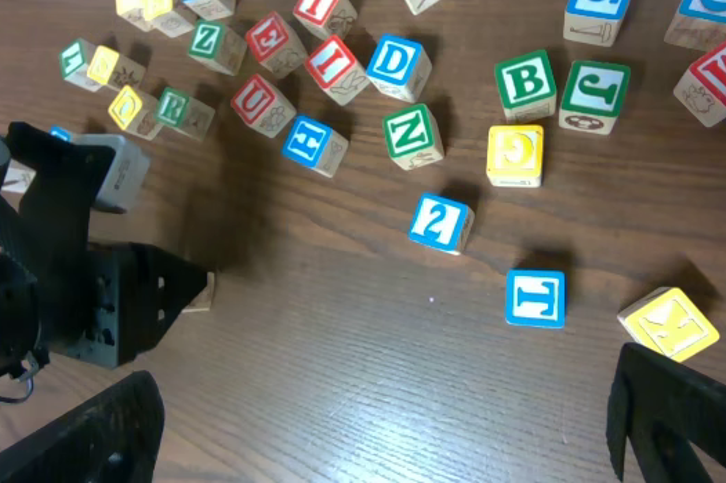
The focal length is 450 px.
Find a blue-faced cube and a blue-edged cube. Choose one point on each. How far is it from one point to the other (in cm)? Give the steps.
Blue-faced cube: pixel (316, 146), depth ≈ 30.2 cm
Blue-edged cube: pixel (534, 287), depth ≈ 24.4 cm
Difference in the image plane ≈ 15.4 cm
Depth difference = 30.2 − 24.4 = 5.8 cm
Distance = √(difference in the image plane² + depth difference²) = √(15.4² + 5.8²) = 16.5 cm
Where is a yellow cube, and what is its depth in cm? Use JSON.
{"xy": [667, 324], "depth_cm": 22.1}
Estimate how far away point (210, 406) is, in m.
0.35
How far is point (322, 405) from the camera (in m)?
0.31
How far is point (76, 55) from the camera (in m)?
0.40
